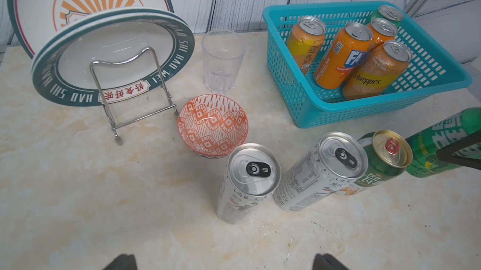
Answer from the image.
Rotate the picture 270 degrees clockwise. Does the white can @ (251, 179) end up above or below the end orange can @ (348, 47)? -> below
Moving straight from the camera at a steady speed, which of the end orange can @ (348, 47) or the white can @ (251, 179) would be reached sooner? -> the white can
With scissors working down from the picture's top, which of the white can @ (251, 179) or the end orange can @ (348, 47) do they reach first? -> the end orange can
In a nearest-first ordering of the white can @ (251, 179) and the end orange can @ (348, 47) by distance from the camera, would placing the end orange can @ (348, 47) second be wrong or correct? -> correct
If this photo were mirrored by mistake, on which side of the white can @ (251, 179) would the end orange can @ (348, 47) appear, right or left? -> left
